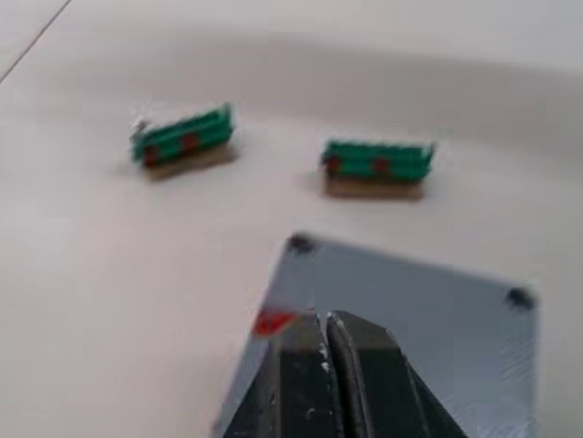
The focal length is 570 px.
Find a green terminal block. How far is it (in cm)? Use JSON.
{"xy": [360, 170], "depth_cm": 23.7}
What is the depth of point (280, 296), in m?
0.146
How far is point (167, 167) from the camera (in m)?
0.251
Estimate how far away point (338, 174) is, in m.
0.241
